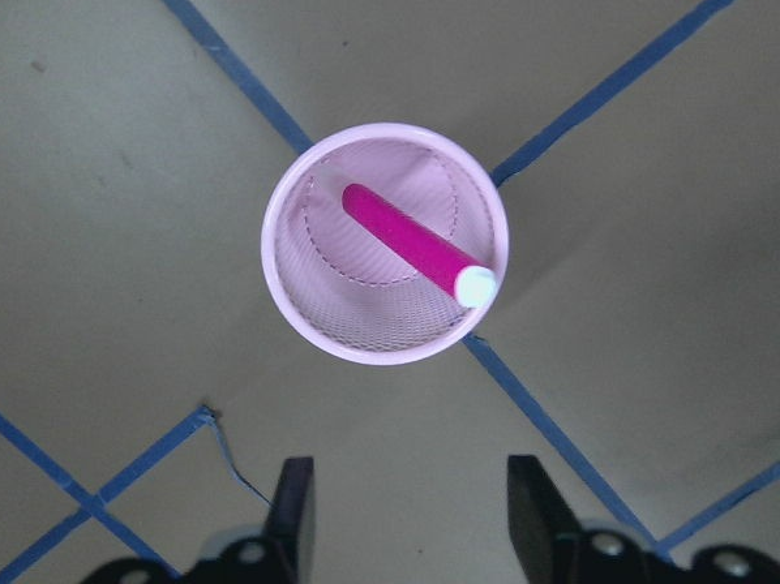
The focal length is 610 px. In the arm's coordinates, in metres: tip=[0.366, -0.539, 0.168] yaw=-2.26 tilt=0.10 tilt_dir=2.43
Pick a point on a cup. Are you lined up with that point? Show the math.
Cup: pixel (338, 330)
Spot straight below the gripper: (388, 310)
Offset right in the image ≈ -0.023 m
Offset up in the image ≈ 0.015 m, after correcting for the viewing angle (in raw pixels, the point is below the landing spot)
Image right, in the arm's axes = (cos(yaw), sin(yaw)) = (cos(-2.26), sin(-2.26)) = (-0.636, -0.772)
Image up, in the arm's axes = (-sin(yaw), cos(yaw)) = (0.772, -0.636)
Move = offset right · image right + offset up · image up = -0.023 · (-0.636, -0.772) + 0.015 · (0.772, -0.636) = (0.026, 0.008) m
Target = tip + move = (0.366, -0.539) + (0.026, 0.008) = (0.392, -0.531) m
Length of the move = √(0.026² + 0.008²) = 0.027 m
Lined up (within 0.02 m)? 0.027 ≥ 0.02, so no
